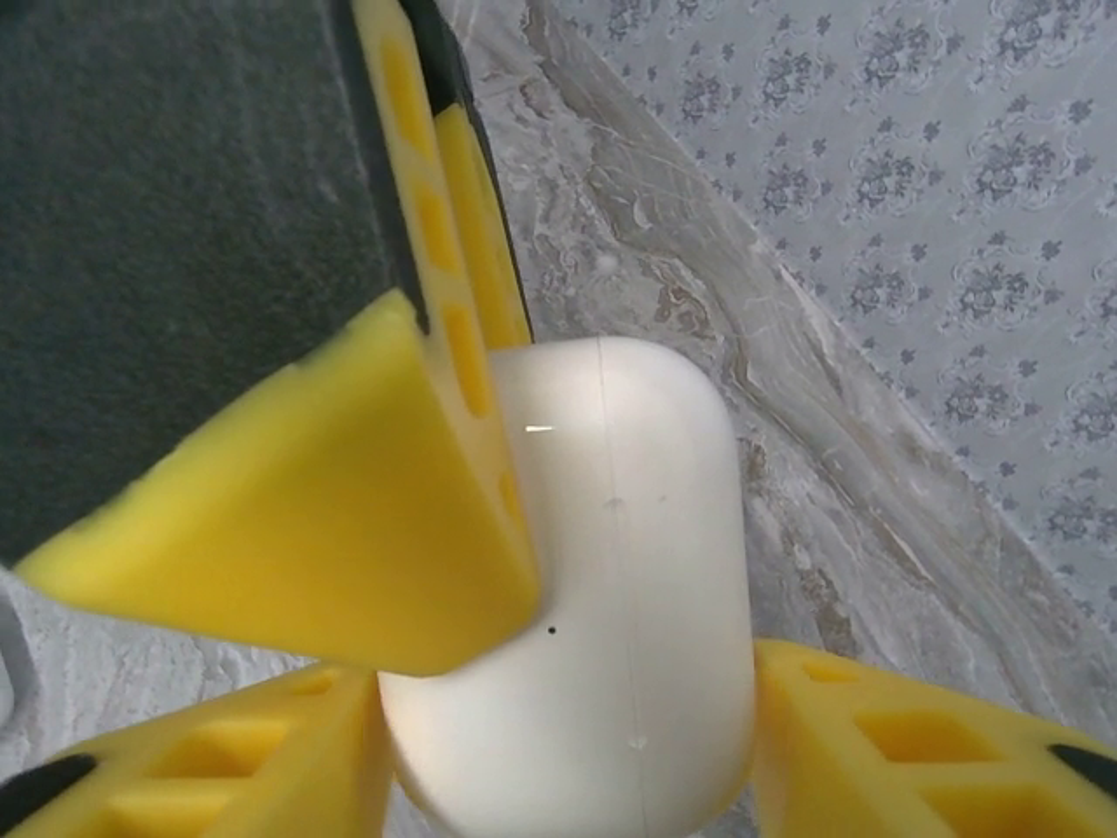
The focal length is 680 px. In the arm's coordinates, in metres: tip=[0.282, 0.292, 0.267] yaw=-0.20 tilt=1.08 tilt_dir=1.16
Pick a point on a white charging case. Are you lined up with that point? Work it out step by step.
White charging case: pixel (603, 725)
Where the gripper would land if it went straight down: (569, 677)
Gap right in the picture ≈ -0.001 m
Gap up in the picture ≈ -0.007 m
Picture right, in the arm's axes = (cos(yaw), sin(yaw)) = (cos(-0.20), sin(-0.20)) = (0.980, -0.199)
Picture up, in the arm's axes = (-sin(yaw), cos(yaw)) = (0.199, 0.980)
Move = gap right × picture right + gap up × picture up = -0.001 × (0.980, -0.199) + (-0.007) × (0.199, 0.980) = (-0.002, -0.007) m
Target = tip + move = (0.282, 0.292) + (-0.002, -0.007) = (0.280, 0.285) m
Length of the move = √((-0.002)² + (-0.007)²) = 0.007 m
Lined up (within 0.02 m)? 0.007 < 0.02, so yes
